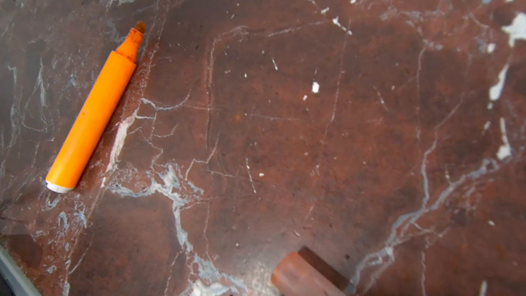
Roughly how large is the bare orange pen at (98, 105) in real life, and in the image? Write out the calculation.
True span ≈ 12.6 cm
Edge pixels: (55, 191), (142, 22)
Apparent span = √((142 − 55)² + (191 − 22)²) = 190 px
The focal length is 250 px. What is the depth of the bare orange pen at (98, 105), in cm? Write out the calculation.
Depth = focal length × true span ÷ apparent span = 250 × 12.6 ÷ 190 = 16.6 cm
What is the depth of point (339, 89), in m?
0.12
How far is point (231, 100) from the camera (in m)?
0.14
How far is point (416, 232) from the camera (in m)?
0.10
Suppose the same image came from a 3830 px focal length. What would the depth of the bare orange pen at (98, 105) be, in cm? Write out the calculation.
Depth = focal length × true span ÷ apparent span = 3830 × 12.6 ÷ 190 = 254.0 cm
